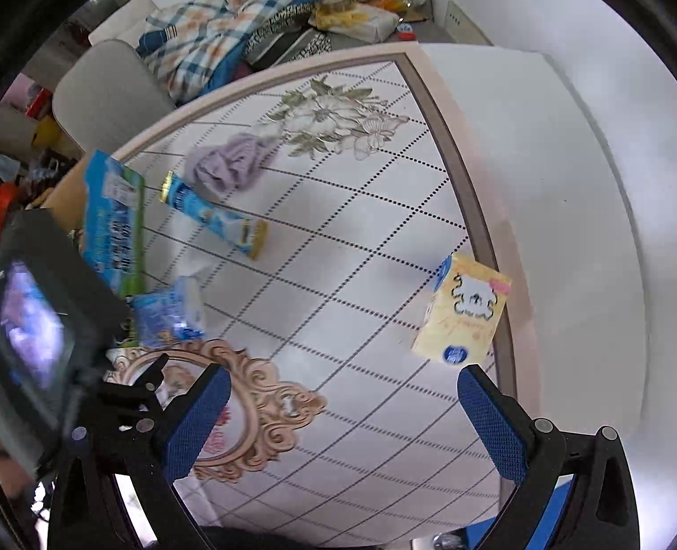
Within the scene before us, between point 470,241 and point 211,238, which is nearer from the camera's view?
point 470,241

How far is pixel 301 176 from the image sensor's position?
11.17 inches

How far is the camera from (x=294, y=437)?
0.837 ft

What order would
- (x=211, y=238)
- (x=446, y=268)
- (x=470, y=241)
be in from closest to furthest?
(x=446, y=268) → (x=470, y=241) → (x=211, y=238)

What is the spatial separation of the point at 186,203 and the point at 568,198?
465mm

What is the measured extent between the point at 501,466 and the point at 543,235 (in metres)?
0.279

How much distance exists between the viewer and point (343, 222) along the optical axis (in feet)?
0.895

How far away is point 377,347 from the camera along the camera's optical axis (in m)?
0.256

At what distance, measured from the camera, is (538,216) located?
0.248 m

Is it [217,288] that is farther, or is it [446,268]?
[217,288]

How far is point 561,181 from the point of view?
0.247 m

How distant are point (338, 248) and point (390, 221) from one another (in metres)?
0.059

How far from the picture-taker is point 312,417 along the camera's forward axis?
0.256 meters

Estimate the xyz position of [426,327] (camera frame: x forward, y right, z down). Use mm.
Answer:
(215, 72, 43)

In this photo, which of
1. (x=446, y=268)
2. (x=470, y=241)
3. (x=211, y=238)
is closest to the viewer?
(x=446, y=268)

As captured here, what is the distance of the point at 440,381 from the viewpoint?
0.244 meters

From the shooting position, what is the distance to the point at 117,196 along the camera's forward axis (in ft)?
0.834

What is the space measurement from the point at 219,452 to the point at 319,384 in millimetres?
168

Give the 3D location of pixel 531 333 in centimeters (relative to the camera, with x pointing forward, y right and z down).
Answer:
(23.5, 20.7, 6.0)

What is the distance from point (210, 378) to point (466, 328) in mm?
190

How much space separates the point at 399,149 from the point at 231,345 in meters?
0.280

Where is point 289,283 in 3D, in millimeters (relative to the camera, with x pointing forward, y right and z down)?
(273, -49, 8)
